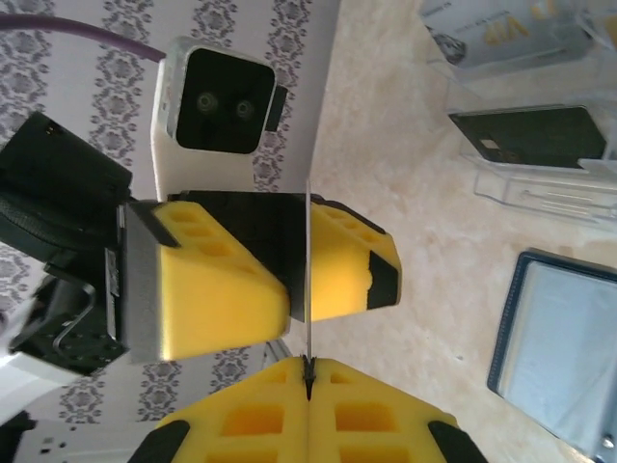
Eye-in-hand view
Prompt: The dark card seen at 530,135 is how far from the camera? Use centimeters. Number only.
Response: 21.1

Prompt: What's the range from the camera to the point at 401,23? Use centimeters. Number only.
Response: 46.0

Prompt: Now find how far the point at 430,59 is from the dark card seen at 530,135. Use centimeters. Number only.
Response: 22.3

Prompt: Which one is less deep in the scene, the point at 99,282 or the point at 230,197?
Response: point at 230,197

Prompt: Along the viewing direction, how far away is the point at 85,437? Use centimeters. Number only.
Response: 39.7

Prompt: Estimate the distance that separates the point at 401,23 and the point at 278,407. Use centimeters. Number only.
Response: 50.1

Prompt: Is distance camera to the point at 430,59 smaller than 70 cm?
Response: yes

Prompt: Which of the two, the point at 361,84 or the point at 278,407, is further from the camera?
Response: point at 361,84

